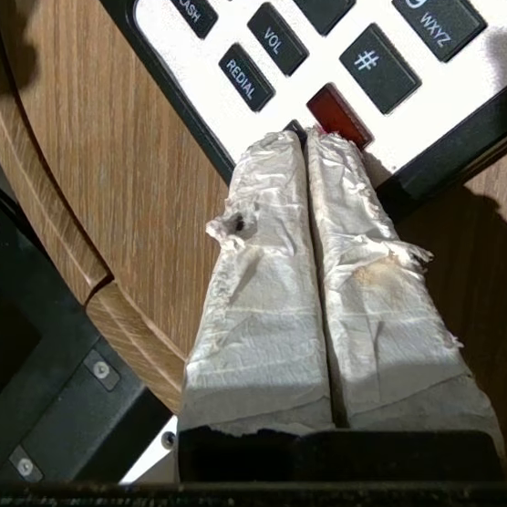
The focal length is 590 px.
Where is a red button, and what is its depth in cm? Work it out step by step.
Position in the image: (327, 107)
Opposite edges: (316, 93), (360, 149)
Apparent size = sqrt((360 - 316)**2 + (149 - 93)**2) = 71 px
True size ~ 1.7 cm
Distance from the camera = focal length * true size / apparent size = 590 * 1.7 / 71 = 14.1 cm
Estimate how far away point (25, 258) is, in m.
0.415
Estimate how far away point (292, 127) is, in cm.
14.1
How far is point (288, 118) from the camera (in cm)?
14.3
